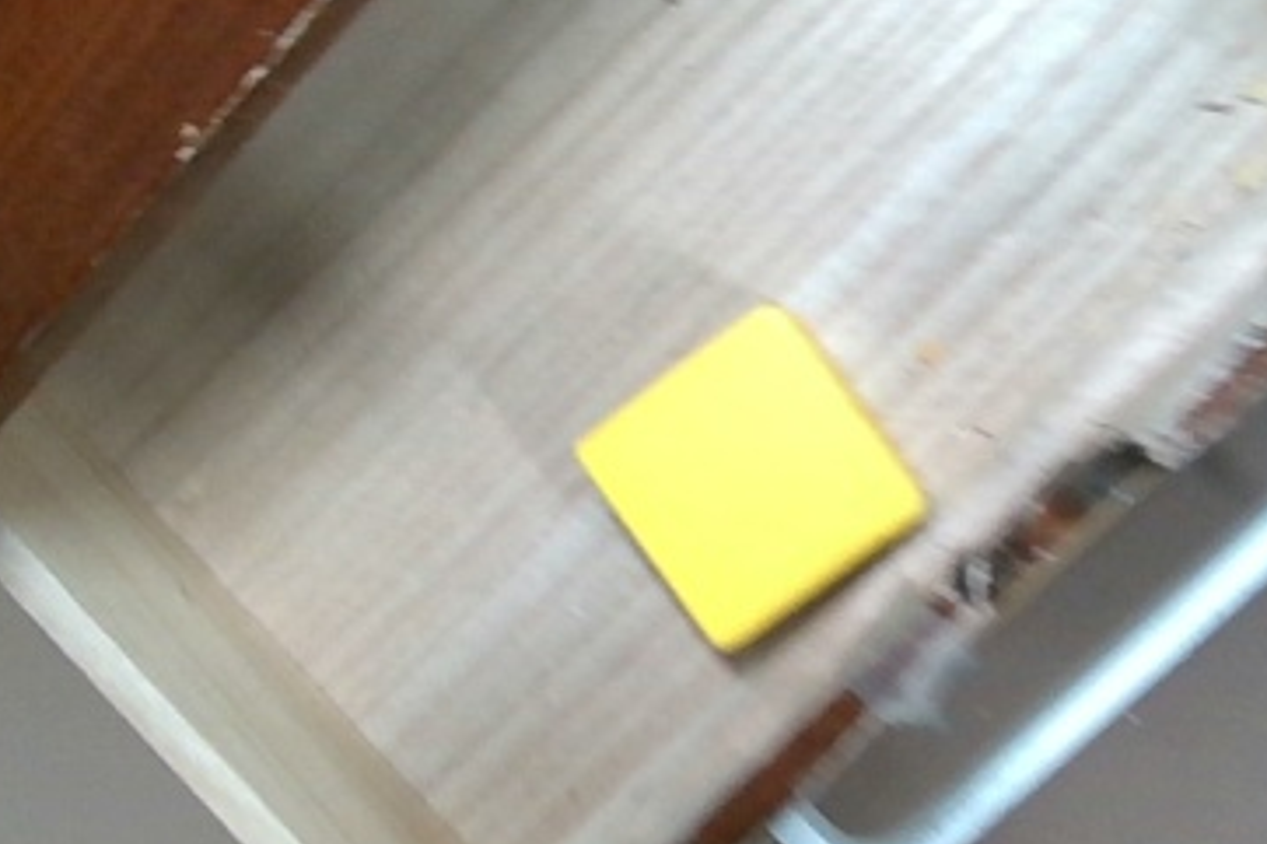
Prompt: In this image, is the small yellow block narrower than 0.06 m? Return a boolean.
Response: True

